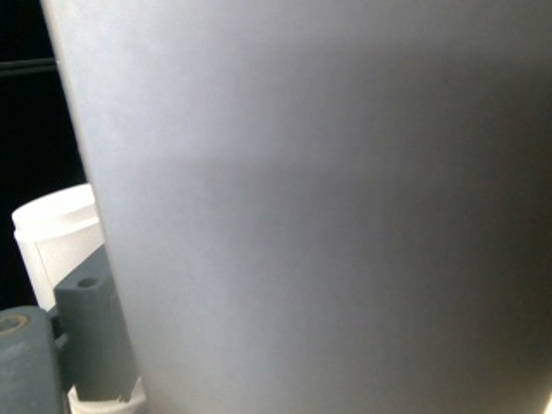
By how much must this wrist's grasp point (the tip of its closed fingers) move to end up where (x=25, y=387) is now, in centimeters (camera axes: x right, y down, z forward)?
(-4.9, 1.9, -5.8)

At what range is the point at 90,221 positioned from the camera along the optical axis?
0.201 m

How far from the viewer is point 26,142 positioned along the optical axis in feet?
3.823

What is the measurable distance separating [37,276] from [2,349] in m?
0.169

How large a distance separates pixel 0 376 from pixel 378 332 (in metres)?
0.055

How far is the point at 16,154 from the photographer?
3.759 ft

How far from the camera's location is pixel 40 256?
0.199m

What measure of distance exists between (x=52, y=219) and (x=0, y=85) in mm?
1185

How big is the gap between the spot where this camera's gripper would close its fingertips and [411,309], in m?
0.064

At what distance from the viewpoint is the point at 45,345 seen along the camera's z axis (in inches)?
2.44

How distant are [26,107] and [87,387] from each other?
1.341 metres

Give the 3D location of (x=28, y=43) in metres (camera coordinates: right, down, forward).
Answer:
(-0.747, -0.493, 1.155)

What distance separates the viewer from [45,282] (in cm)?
20.5

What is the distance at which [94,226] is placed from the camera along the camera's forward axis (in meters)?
0.202

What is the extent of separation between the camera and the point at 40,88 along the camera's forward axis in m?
1.180

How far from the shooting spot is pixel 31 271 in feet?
0.680

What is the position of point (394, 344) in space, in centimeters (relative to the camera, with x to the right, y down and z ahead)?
(1.6, 1.9, 5.1)

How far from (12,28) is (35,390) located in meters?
1.404

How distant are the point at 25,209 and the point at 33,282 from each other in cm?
4.0

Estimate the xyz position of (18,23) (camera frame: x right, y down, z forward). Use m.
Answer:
(-0.759, -0.542, 1.128)
